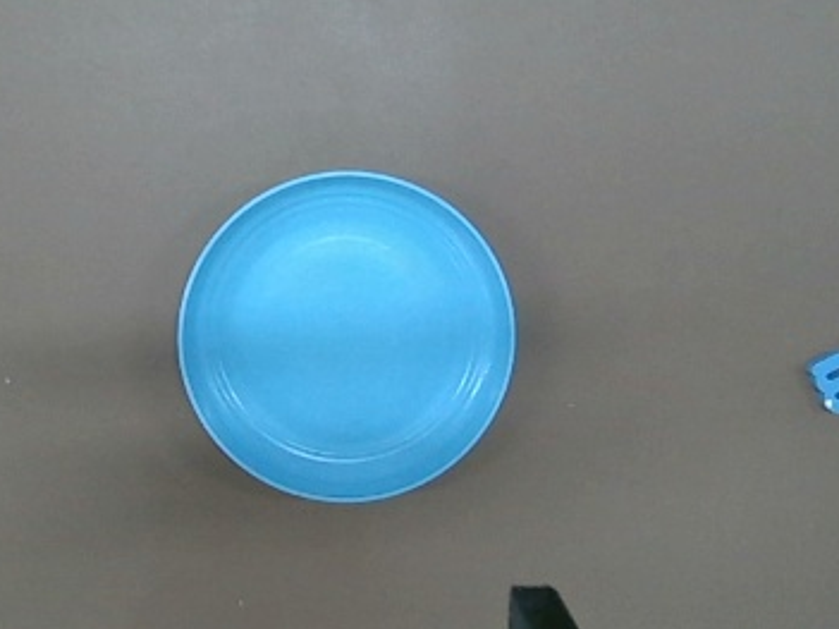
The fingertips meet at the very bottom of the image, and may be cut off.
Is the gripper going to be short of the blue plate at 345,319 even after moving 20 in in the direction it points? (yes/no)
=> No
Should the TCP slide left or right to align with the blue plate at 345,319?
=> Right
